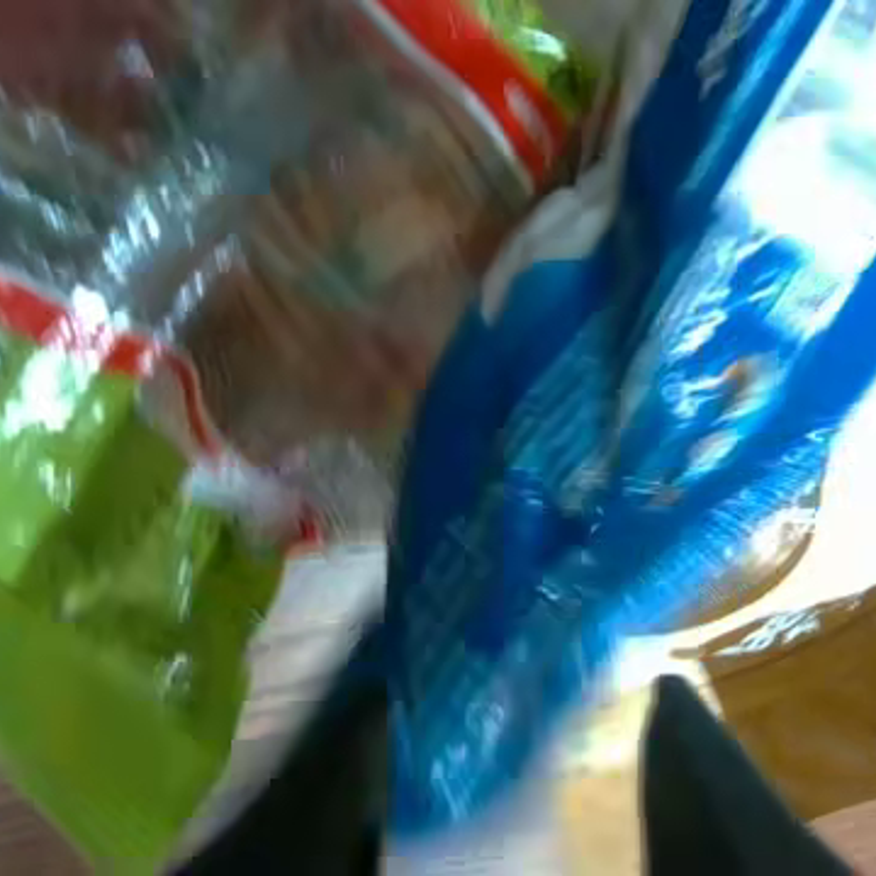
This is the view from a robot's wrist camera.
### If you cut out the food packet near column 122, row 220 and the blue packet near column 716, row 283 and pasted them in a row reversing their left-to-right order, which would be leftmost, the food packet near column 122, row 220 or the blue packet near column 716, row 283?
The blue packet

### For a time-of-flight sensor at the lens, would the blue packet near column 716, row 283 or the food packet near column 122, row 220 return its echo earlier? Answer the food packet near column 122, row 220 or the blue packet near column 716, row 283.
The blue packet

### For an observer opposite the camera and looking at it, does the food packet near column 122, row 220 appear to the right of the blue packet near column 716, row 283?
Yes

